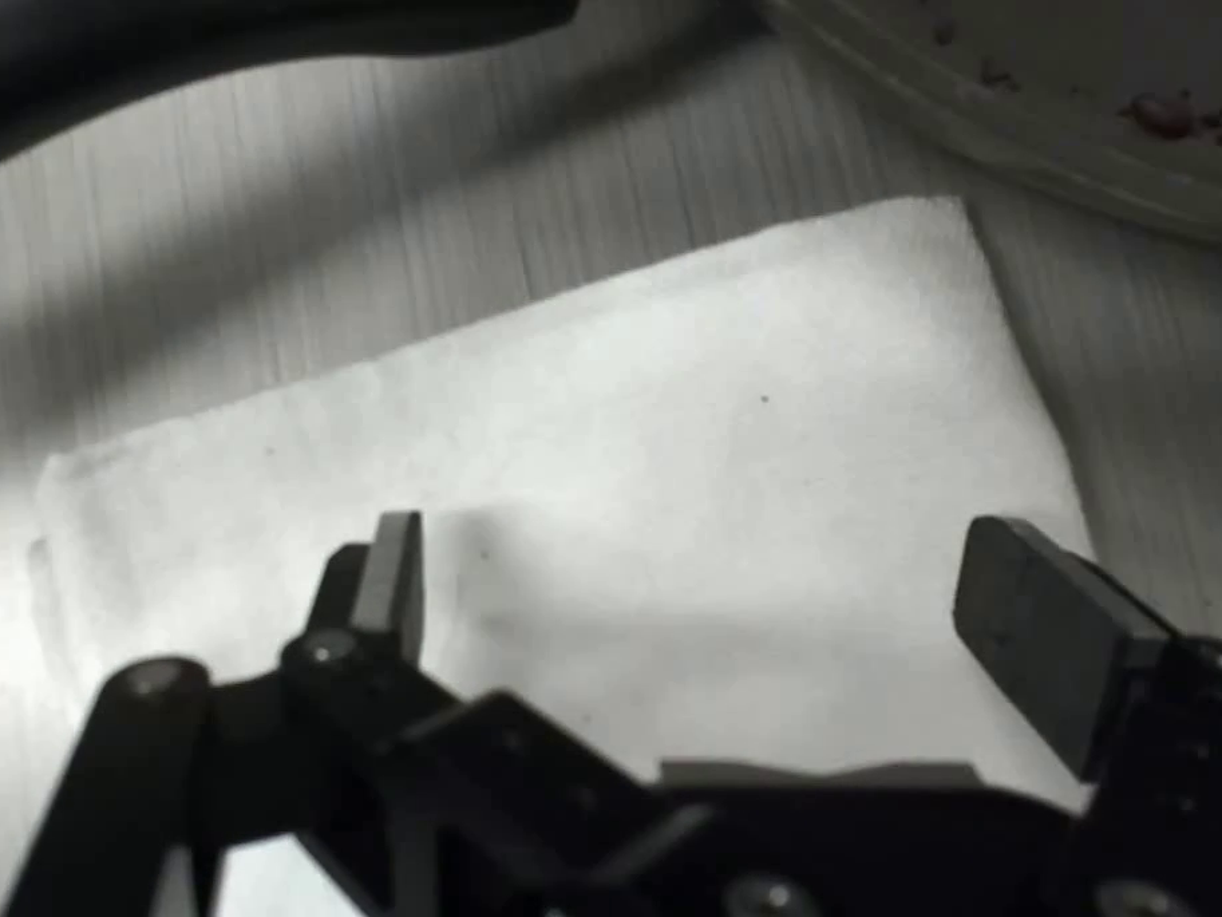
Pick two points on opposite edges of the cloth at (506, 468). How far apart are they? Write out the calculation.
Real span ~ 18.2 cm
Endpoints: (113, 442), (1079, 506)
Apparent span = sqrt((1079 - 113)**2 + (506 - 442)**2) = 968 px
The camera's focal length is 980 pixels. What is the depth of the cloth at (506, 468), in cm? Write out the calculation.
Distance from the camera = focal length * real span / apparent span = 980 * 18.2 / 968 = 18.4 cm
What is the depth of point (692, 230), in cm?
19.3
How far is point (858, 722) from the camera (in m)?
0.17
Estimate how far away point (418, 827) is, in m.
0.10
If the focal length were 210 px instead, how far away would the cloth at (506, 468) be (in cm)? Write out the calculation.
Distance from the camera = focal length * real span / apparent span = 210 * 18.2 / 968 = 3.9 cm
